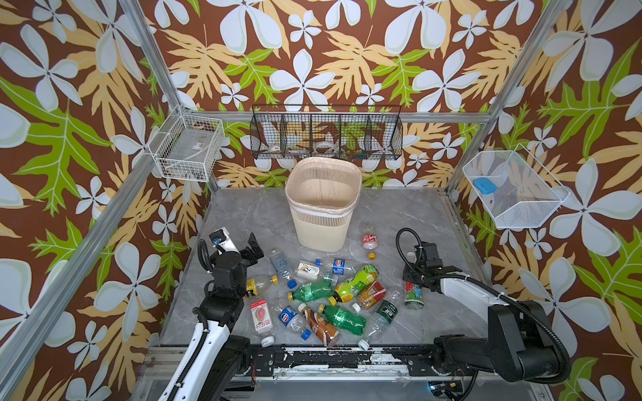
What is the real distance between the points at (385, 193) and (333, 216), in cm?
51.9
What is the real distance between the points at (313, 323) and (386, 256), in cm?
39.9
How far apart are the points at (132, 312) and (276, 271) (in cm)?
43.5
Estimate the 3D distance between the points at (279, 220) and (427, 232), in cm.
65.1
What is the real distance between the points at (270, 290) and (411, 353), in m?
0.515
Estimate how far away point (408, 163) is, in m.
1.150
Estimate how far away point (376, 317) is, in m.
0.793
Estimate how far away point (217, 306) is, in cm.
55.4
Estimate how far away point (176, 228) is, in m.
0.943
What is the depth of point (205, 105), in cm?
92.4
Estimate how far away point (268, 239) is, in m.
1.060
